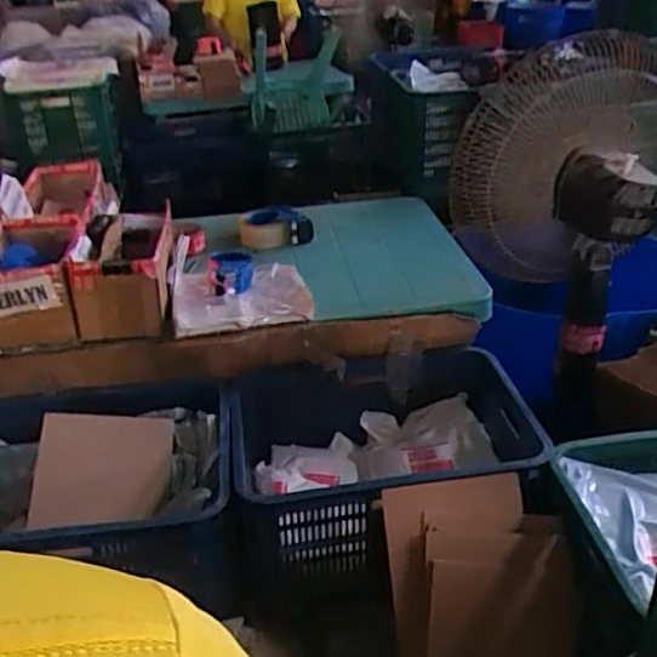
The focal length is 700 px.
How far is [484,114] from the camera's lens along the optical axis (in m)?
1.084

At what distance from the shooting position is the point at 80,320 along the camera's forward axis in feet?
4.172

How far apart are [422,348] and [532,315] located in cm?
26.0

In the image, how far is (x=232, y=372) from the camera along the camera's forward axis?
1342mm

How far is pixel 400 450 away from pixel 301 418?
0.209m

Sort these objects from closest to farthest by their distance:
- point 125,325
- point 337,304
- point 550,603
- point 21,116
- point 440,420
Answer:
point 550,603 < point 125,325 < point 440,420 < point 337,304 < point 21,116

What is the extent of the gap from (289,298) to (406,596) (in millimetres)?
587

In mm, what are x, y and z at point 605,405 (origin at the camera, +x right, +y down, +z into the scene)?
(518, 144, 1316)

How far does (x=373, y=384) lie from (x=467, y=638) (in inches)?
20.47

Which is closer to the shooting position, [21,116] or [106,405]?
[106,405]

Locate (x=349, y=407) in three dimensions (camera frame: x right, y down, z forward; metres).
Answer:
(0.043, 0.160, 1.416)

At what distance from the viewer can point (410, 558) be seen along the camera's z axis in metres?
1.074

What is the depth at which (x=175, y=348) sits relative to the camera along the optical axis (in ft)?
4.279

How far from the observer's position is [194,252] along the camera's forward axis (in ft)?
5.277

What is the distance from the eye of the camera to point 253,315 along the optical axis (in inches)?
51.60

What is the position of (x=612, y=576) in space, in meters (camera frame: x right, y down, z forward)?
(0.401, 0.349, 0.992)

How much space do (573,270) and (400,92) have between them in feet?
4.610

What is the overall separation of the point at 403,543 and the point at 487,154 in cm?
63.5

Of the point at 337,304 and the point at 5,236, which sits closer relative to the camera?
the point at 5,236

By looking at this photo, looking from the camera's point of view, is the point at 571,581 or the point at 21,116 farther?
the point at 21,116

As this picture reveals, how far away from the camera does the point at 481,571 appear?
1.060 metres

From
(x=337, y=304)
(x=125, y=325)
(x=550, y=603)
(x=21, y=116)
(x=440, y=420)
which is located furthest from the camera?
(x=21, y=116)

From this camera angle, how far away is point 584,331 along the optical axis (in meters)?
1.231
